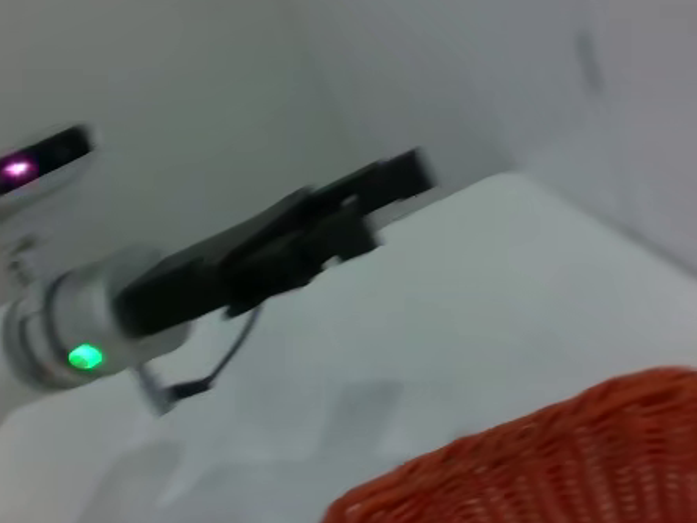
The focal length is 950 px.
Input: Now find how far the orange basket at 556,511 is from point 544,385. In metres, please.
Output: I'd say 0.161 m.
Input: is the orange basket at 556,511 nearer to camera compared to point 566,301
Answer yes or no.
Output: Yes
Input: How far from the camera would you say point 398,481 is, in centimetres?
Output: It's about 44.1 cm away.
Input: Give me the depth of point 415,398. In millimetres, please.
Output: Its depth is about 647 mm.
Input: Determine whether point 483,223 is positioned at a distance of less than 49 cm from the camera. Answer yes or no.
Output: No
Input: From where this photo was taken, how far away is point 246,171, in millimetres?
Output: I'd estimate 966 mm.
